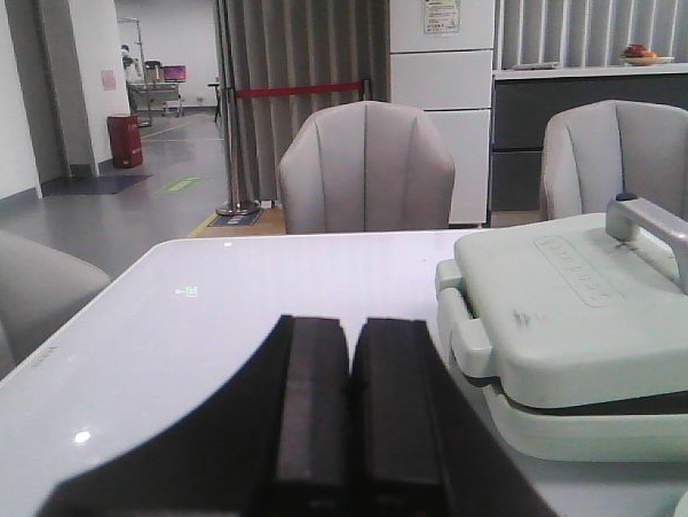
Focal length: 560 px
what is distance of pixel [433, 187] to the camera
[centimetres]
Approx. 152.6 centimetres

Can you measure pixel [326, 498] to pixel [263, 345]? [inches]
Approx. 1.4 inches

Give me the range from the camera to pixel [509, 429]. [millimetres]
Approx. 364 millimetres

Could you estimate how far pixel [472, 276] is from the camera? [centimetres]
Approx. 48.1 centimetres

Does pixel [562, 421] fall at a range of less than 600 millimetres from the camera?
Yes

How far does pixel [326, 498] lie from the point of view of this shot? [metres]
Approx. 0.073 metres

